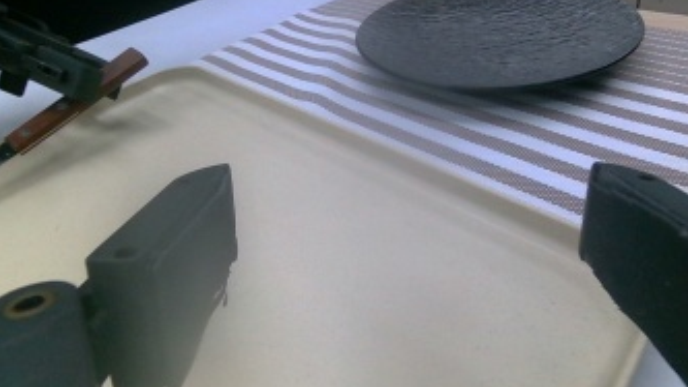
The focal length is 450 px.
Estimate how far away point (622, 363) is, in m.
0.142
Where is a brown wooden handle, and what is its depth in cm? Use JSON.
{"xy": [129, 61], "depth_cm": 30.9}
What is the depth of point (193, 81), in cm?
37.1
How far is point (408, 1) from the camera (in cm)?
40.9
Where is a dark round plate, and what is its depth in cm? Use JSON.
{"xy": [478, 34], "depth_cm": 36.4}
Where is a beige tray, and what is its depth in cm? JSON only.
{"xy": [418, 296], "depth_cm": 17.9}
